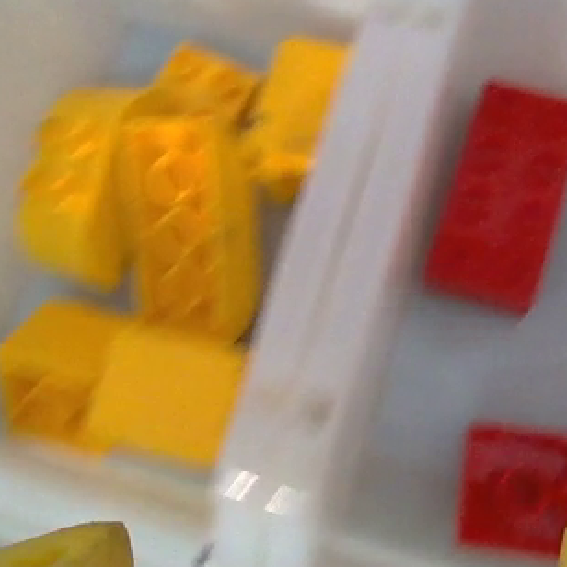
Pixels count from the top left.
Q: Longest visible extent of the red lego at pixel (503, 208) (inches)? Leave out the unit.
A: 2.5
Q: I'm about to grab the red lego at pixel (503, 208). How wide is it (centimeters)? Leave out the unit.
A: 3.0
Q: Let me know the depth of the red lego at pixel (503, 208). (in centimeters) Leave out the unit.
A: 20.3
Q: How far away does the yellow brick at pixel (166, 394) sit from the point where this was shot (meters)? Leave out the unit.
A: 0.189
